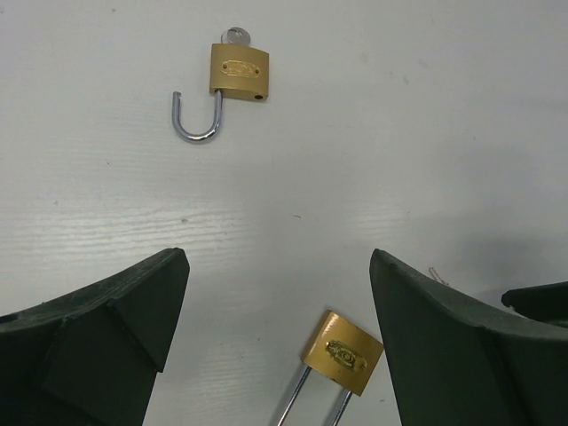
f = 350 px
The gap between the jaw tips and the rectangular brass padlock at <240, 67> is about 19.3 centimeters.
